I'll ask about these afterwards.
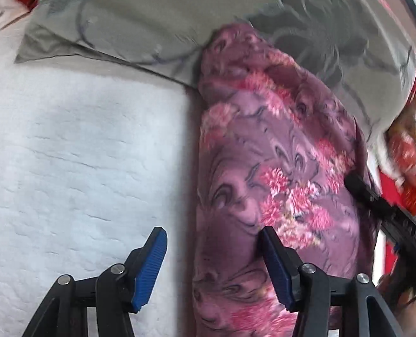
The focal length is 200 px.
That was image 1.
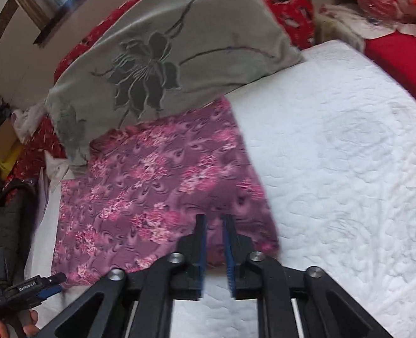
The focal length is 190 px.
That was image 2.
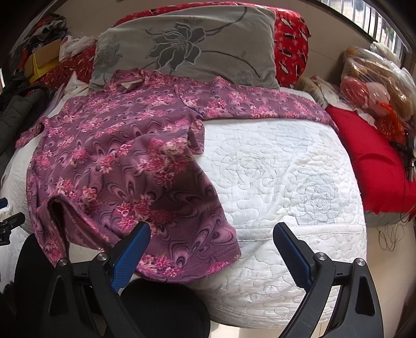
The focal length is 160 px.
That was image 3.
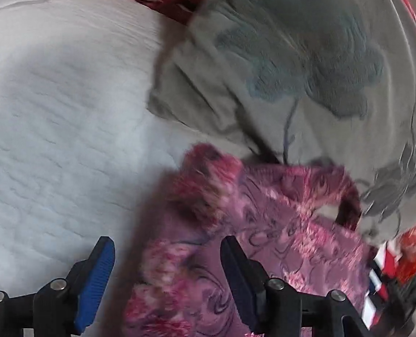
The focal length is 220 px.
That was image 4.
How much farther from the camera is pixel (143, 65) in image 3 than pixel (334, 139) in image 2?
17.3 cm.

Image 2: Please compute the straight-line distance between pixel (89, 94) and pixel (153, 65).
17.2 cm.

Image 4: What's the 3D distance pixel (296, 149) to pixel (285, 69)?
7.4 cm.

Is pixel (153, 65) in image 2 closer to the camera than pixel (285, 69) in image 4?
No.

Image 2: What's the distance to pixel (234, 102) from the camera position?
32.6 cm.

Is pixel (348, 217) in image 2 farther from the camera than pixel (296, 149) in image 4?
No.

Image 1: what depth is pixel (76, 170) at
12.9 cm.

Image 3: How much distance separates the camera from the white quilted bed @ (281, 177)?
22.5 cm.

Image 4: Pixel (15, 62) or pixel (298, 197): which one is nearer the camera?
Pixel (15, 62).

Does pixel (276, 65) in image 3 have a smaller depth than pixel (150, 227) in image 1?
No.

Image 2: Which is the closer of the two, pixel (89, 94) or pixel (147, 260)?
Pixel (147, 260).

